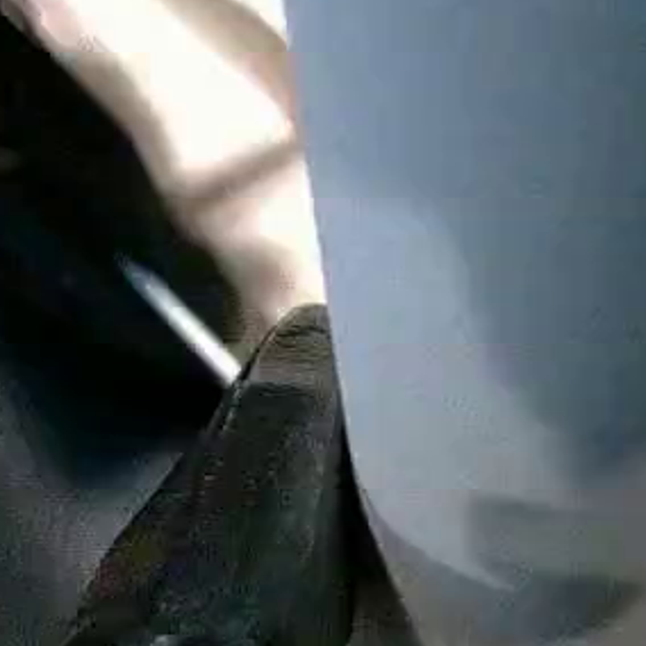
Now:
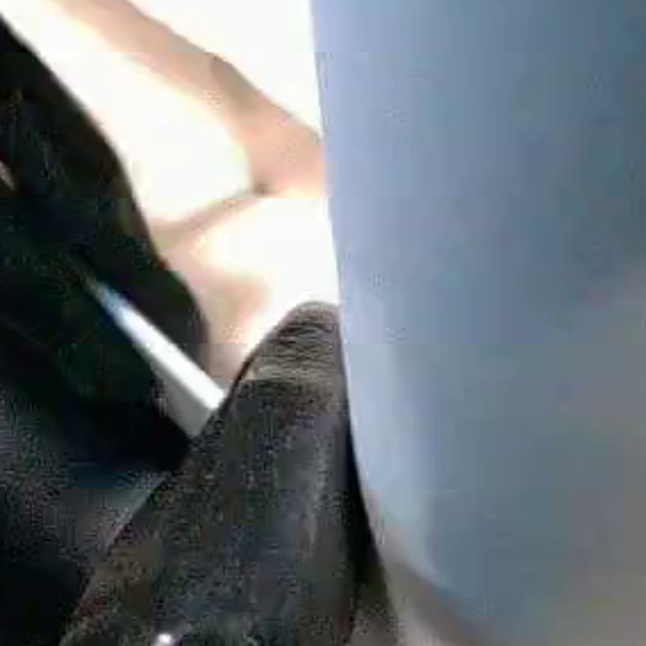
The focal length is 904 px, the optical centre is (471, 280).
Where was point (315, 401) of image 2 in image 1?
on the gripper
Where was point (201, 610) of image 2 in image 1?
on the gripper
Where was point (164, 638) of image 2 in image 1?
on the gripper
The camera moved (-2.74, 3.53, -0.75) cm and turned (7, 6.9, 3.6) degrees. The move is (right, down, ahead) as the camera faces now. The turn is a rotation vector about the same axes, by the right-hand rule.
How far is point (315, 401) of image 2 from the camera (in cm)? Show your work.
In image 1: it moves with the camera, so can't triangulate
Depth by eye ≈ 8.0 cm
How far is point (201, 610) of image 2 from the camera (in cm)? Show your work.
In image 1: it moves with the camera, so can't triangulate
Depth by eye ≈ 6.1 cm
